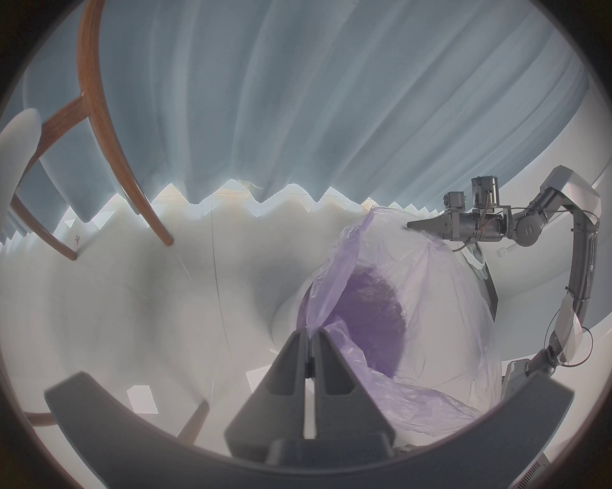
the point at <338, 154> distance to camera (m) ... 0.428
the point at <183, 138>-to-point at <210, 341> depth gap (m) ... 0.084
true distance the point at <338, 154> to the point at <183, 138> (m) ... 0.380
